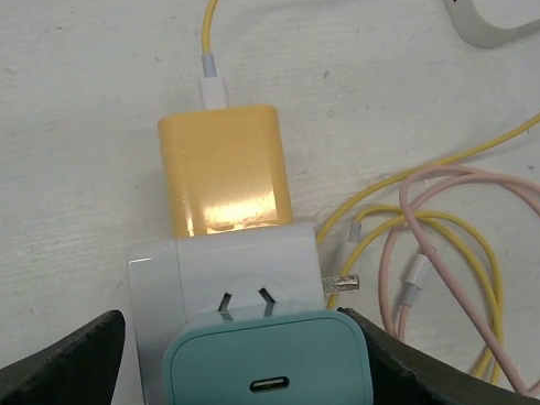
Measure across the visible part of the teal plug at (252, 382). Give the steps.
True size ≈ 4.1 cm
Endpoints: (167, 394), (368, 366)
Size in pixels = √((368 - 167)² + (394 - 366)²) = 203 px
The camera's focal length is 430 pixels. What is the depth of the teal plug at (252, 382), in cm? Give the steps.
Distance = focal length · true size / size in pixels = 430 · 4.1 / 203 = 8.7 cm
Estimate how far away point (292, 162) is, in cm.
19.4
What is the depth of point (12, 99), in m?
0.186
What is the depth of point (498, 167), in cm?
20.2
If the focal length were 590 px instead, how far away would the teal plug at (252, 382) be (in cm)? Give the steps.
Distance = focal length · true size / size in pixels = 590 · 4.1 / 203 = 11.9 cm
